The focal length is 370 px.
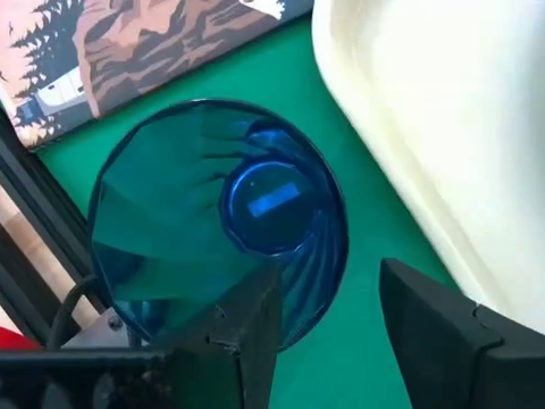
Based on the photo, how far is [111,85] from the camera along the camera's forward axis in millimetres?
238

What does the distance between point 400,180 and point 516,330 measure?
0.146 m

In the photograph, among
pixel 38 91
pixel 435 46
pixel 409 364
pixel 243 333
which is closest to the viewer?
pixel 243 333

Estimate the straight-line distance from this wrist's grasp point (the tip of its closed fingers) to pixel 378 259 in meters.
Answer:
0.128

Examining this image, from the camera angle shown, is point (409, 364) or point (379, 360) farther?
point (379, 360)

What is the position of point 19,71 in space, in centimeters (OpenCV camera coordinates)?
(-16.0, -8.5, 24.6)

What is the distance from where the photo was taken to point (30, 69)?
0.802 feet

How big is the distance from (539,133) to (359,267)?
13.3cm

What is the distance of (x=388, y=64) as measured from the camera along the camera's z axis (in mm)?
216

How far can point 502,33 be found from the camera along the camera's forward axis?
203 millimetres

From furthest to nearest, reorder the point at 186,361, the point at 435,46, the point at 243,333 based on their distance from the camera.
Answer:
the point at 435,46 > the point at 243,333 > the point at 186,361

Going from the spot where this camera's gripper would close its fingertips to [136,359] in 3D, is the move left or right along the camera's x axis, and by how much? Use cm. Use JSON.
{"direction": "left", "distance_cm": 3.1}

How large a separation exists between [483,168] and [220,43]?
17.5cm

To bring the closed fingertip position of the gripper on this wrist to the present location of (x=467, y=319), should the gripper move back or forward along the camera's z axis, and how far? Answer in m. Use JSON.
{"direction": "back", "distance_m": 0.043}

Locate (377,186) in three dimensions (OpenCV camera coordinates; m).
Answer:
(0.065, -0.011, 0.222)

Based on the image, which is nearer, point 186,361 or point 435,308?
point 186,361

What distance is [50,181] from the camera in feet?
0.829

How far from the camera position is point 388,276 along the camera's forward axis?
0.094 meters

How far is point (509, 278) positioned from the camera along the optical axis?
0.212 metres

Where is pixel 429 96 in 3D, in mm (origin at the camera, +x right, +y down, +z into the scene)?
(94, -65, 213)

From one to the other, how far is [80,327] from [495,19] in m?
0.325

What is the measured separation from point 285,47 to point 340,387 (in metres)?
0.220

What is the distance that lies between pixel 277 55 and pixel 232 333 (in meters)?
0.199

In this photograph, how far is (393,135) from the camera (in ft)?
0.697

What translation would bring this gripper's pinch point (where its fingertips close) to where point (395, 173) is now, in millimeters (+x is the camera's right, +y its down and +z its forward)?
(51, -38, 93)

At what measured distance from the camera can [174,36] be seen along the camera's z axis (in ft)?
0.754

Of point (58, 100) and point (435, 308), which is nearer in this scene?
point (435, 308)
